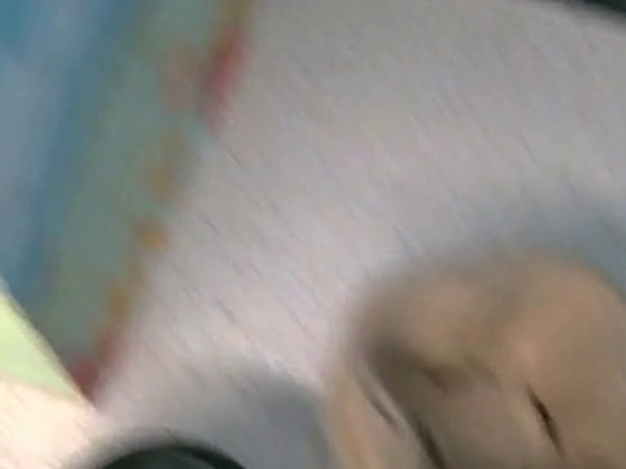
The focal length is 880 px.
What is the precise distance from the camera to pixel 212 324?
1.260 feet

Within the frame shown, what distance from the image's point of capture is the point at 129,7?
280mm

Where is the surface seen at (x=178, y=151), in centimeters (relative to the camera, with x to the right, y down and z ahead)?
(-6.1, -3.7, 39.3)

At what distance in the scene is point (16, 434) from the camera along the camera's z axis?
0.360 m

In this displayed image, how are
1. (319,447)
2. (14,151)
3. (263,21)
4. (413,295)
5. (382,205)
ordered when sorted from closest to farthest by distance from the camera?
(14,151)
(413,295)
(319,447)
(382,205)
(263,21)

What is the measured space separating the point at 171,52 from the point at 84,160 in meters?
0.080

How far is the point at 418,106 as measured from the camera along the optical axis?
43.3 cm

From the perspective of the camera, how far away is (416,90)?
17.20 inches

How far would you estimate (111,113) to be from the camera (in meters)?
0.294

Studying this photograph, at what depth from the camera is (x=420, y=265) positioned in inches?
15.72

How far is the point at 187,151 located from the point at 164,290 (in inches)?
2.66

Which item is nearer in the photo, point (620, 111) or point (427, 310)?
point (427, 310)

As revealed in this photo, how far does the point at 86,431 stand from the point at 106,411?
0.012 metres

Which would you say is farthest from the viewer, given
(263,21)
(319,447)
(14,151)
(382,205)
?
(263,21)

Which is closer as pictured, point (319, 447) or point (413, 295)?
point (413, 295)

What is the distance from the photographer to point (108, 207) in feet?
1.048

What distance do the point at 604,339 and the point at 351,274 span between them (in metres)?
0.122

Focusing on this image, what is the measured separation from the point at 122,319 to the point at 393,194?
0.449 feet

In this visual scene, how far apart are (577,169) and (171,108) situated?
0.621 feet

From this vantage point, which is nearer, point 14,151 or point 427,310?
point 14,151

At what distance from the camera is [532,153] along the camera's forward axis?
425 mm

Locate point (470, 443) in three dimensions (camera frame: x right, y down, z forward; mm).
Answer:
(55, 75, 323)

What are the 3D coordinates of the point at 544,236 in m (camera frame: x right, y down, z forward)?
(0.101, 0.001, 0.408)
